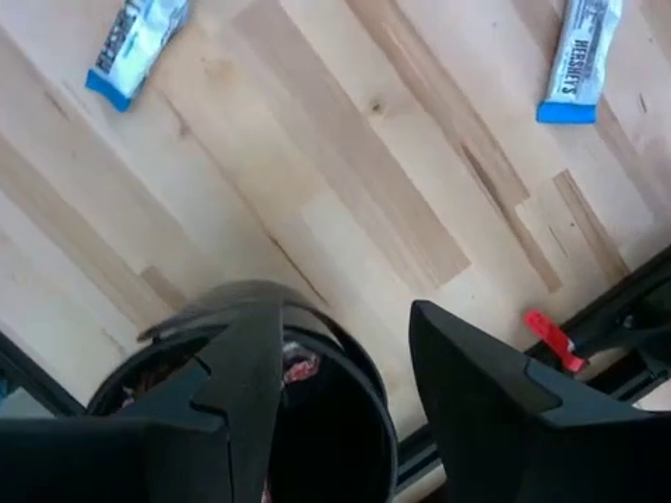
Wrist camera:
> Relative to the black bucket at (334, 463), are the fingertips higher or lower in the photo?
Higher.
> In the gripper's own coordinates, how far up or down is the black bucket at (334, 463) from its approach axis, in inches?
Down by 6 inches.
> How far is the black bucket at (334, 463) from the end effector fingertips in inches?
Approximately 7 inches.
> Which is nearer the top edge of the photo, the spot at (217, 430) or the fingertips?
The fingertips.
